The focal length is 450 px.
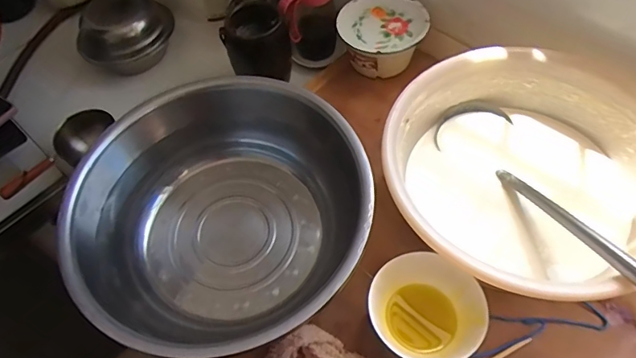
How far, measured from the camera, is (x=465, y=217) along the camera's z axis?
0.619 meters

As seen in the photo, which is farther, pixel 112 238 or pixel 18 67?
pixel 18 67

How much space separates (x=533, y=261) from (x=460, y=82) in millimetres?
265

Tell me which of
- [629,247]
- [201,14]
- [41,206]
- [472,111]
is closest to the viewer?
[629,247]

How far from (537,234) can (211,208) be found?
443 millimetres

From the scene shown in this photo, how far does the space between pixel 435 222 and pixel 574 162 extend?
0.214 metres

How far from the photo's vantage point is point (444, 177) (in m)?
0.642

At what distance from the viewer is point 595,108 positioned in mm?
637

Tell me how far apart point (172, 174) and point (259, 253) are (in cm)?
18.0

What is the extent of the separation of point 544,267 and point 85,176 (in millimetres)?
602

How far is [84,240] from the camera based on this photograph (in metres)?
0.564

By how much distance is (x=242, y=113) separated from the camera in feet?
2.117

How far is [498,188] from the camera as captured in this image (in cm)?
63.1

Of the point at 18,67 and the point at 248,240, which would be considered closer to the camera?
the point at 248,240

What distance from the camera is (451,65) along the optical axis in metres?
0.631

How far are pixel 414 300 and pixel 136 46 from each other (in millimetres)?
691

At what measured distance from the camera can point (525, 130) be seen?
2.190 ft

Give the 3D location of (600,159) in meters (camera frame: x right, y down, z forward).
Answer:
(0.387, -0.026, 0.635)

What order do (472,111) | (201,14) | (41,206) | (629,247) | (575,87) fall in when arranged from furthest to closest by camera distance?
1. (201,14)
2. (41,206)
3. (472,111)
4. (575,87)
5. (629,247)

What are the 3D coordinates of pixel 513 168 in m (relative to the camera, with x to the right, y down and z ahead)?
(0.274, -0.014, 0.644)

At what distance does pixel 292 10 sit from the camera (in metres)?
0.782

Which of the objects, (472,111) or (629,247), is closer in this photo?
(629,247)

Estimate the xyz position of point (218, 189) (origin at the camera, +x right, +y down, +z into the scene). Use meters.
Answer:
(-0.148, 0.016, 0.661)
